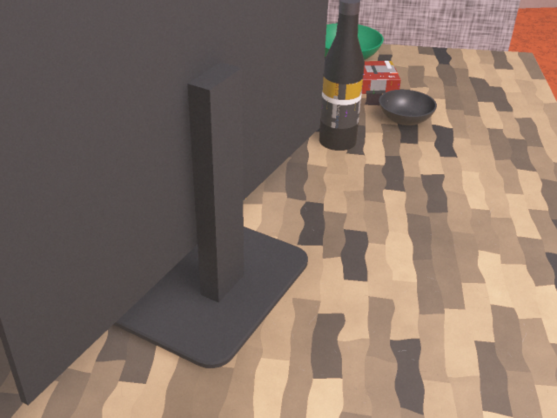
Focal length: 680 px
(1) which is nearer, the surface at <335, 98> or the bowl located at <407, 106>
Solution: the surface at <335, 98>
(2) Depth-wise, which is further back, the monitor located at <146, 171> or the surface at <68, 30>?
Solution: the monitor located at <146, 171>
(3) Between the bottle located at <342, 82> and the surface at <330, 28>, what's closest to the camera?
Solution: the bottle located at <342, 82>
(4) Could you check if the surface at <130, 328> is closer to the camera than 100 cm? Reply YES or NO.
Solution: YES
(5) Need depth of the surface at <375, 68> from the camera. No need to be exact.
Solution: 125 cm
